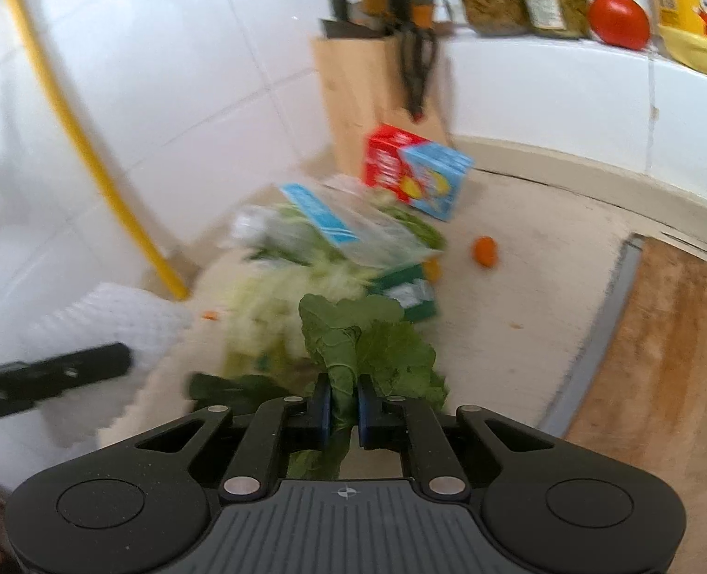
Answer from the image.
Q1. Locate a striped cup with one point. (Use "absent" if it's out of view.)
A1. absent

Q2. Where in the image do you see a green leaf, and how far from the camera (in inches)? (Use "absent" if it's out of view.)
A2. column 361, row 342, 5 inches

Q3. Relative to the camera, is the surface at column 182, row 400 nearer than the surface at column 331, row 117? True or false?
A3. True

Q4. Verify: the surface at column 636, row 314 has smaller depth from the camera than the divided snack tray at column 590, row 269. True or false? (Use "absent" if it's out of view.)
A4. absent

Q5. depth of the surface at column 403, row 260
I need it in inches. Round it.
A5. 9

